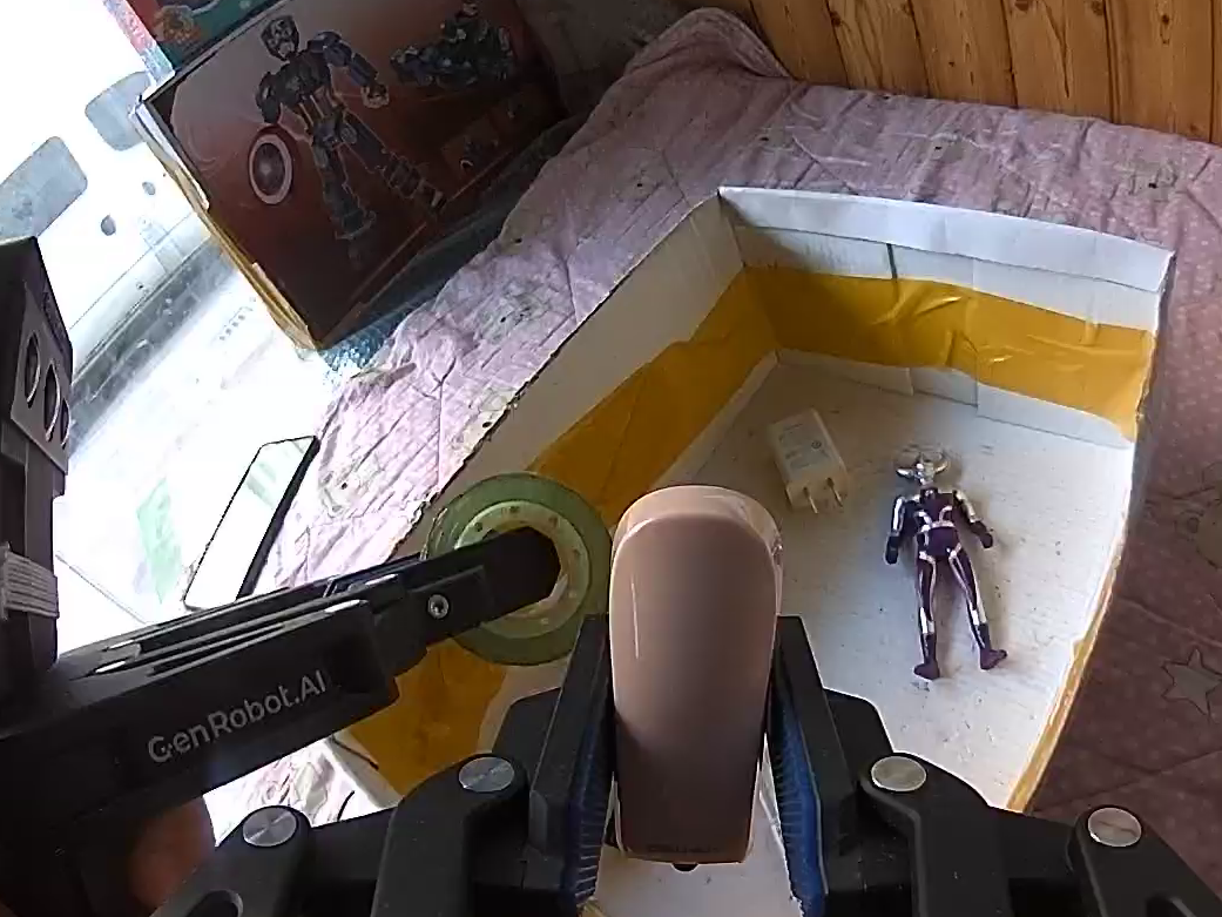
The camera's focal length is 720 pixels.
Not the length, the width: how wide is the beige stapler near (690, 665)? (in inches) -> approximately 0.9 inches
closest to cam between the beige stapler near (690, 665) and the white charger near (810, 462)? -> the beige stapler
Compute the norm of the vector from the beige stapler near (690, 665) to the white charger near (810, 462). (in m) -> approximately 0.260 meters
